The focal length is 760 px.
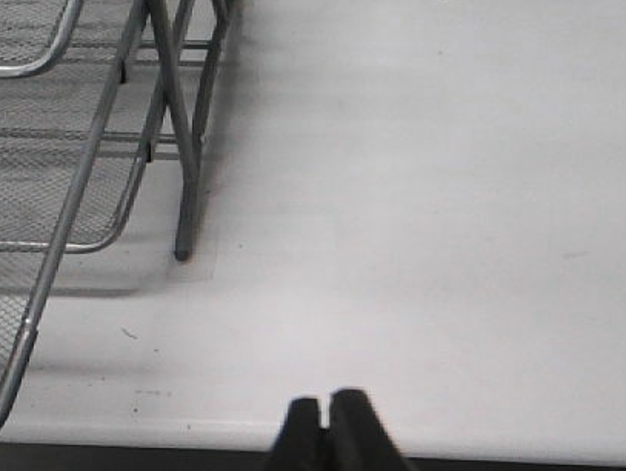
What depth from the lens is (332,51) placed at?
1.959ft

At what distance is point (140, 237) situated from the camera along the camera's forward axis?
0.495m

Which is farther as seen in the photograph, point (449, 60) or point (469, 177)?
point (449, 60)

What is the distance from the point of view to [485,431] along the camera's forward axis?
0.404 meters

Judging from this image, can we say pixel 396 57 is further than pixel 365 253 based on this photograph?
Yes

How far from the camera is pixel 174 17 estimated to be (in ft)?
1.798

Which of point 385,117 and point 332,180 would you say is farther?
point 385,117

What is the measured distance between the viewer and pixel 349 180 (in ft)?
1.693

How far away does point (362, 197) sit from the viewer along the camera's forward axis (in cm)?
50.7

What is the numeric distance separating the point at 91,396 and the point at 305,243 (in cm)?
15.8

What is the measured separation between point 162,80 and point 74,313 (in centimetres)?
15.1

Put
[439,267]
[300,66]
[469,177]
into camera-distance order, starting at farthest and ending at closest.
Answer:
[300,66]
[469,177]
[439,267]

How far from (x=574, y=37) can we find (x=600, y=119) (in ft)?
0.291

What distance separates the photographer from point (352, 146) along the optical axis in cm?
53.5

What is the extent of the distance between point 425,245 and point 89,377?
0.713ft

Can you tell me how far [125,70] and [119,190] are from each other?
0.378 ft

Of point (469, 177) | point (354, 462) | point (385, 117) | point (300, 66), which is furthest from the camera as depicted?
point (300, 66)

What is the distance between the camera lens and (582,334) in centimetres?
43.6

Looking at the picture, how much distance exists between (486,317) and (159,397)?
7.67 inches

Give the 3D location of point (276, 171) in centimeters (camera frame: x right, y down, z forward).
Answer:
(-2.6, -4.4, 52.5)

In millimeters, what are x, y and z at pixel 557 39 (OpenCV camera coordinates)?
(190, -152, 591)

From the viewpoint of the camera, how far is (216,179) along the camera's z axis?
52.2 centimetres

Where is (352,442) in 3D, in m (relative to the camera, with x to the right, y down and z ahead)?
(0.005, 0.026, 0.095)
